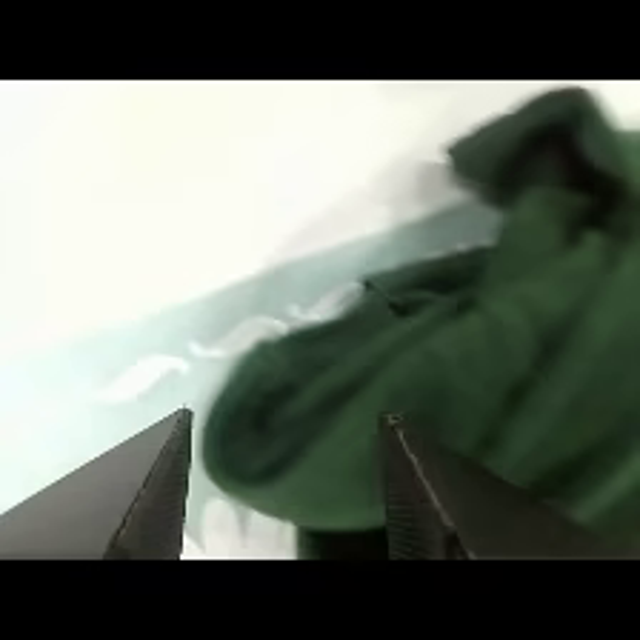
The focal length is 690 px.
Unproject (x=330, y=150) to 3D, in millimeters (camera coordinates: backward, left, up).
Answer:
(-214, -10, 57)

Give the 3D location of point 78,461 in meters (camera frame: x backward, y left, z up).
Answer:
(-0.206, 0.066, -0.039)

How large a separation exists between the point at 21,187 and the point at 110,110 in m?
0.03

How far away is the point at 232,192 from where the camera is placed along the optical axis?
20.3 centimetres

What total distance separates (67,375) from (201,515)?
0.233ft

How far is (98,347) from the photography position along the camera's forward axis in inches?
7.79

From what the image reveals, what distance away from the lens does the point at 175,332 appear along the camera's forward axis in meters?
0.21

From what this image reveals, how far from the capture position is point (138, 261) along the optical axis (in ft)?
0.64

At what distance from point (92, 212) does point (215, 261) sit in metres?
0.04

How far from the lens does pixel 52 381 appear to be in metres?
0.20

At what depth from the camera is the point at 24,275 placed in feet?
0.60

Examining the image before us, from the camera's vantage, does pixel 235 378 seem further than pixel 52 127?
Yes

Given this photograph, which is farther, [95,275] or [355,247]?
[355,247]

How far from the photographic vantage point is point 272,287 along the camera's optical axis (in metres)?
0.22

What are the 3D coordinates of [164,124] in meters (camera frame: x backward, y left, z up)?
(-0.188, 0.037, 0.057)

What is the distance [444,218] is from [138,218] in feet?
0.36

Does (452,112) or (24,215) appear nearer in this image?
(24,215)

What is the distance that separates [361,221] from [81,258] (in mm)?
91

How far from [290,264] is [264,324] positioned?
0.83 inches

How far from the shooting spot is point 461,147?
23.4cm

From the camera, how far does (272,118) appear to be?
7.96 inches
